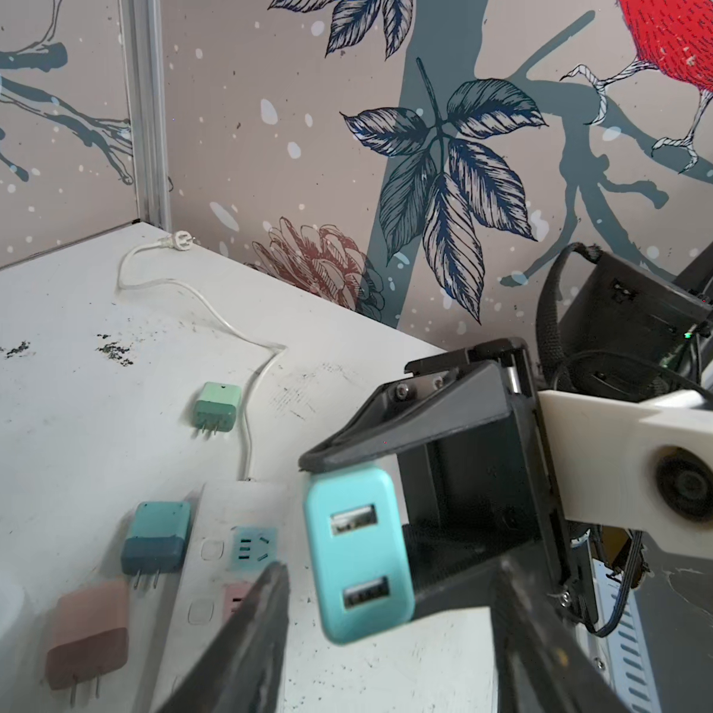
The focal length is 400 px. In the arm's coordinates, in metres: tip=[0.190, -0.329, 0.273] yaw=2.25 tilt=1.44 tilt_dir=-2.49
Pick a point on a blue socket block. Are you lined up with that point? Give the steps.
Blue socket block: at (362, 573)
Spot straight below the gripper: (369, 616)
Offset right in the image ~ -0.003 m
Offset up in the image ~ 0.008 m
Image right, in the arm's axes = (cos(yaw), sin(yaw)) = (cos(2.25), sin(2.25)) = (-0.628, 0.778)
Image up, in the arm's axes = (-sin(yaw), cos(yaw)) = (-0.778, -0.628)
Move = offset right * image right + offset up * image up = -0.003 * (-0.628, 0.778) + 0.008 * (-0.778, -0.628) = (-0.004, -0.007) m
Goal = tip + move = (0.190, -0.329) + (-0.004, -0.007) = (0.186, -0.336) m
Length of the move = sqrt((-0.004)**2 + (-0.007)**2) = 0.008 m
Lined up (within 0.02 m)? 0.008 < 0.02, so yes
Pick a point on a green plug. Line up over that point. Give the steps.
Green plug: at (215, 409)
Spot straight below the gripper: (369, 616)
Offset right in the image ~ -0.127 m
Offset up in the image ~ 0.269 m
Image right, in the arm's axes = (cos(yaw), sin(yaw)) = (cos(2.25), sin(2.25)) = (-0.628, 0.778)
Image up, in the arm's axes = (-sin(yaw), cos(yaw)) = (-0.778, -0.628)
Move = offset right * image right + offset up * image up = -0.127 * (-0.628, 0.778) + 0.269 * (-0.778, -0.628) = (-0.130, -0.268) m
Goal = tip + move = (0.190, -0.329) + (-0.130, -0.268) = (0.060, -0.597) m
Length of the move = sqrt((-0.130)**2 + (-0.268)**2) = 0.298 m
Already lined up (within 0.02 m)? 0.298 >= 0.02, so no
